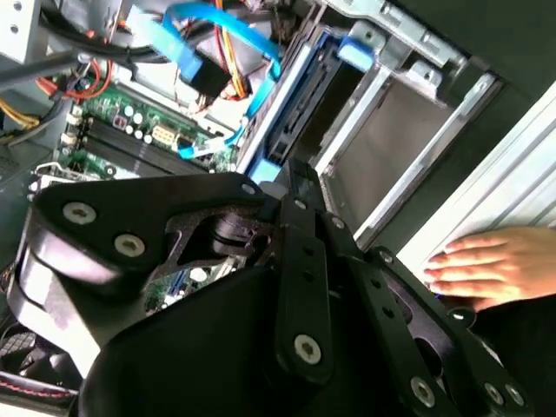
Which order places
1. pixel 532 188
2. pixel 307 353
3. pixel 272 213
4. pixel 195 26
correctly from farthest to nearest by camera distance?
pixel 532 188
pixel 195 26
pixel 272 213
pixel 307 353

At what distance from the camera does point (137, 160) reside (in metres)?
0.34

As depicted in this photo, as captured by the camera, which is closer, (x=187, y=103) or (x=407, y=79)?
(x=407, y=79)

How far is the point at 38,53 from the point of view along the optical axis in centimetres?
22.6

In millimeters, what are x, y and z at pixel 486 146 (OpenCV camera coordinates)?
(104, -30, 169)

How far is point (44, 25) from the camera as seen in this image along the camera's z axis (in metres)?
0.20

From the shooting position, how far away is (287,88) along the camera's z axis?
7.12 inches

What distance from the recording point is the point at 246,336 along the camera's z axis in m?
0.07

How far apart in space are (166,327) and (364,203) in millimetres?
218

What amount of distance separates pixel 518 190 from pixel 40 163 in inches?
19.67

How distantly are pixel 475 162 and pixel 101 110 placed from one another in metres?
0.30

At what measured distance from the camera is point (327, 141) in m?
0.19

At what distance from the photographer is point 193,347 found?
0.06 meters

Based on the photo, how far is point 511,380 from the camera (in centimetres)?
9.0

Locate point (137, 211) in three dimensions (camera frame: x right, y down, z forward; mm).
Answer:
(-33, 1, 81)

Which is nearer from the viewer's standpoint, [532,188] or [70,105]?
[70,105]

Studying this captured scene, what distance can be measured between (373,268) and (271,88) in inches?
6.73

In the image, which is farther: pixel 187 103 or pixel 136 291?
pixel 187 103

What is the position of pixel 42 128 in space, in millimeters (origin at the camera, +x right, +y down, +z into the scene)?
(-218, -73, 316)

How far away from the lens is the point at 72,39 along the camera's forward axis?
0.726 feet

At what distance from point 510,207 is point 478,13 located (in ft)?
1.05

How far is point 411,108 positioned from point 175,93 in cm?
20.1

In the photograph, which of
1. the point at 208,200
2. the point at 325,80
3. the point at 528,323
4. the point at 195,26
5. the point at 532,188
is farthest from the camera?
the point at 528,323
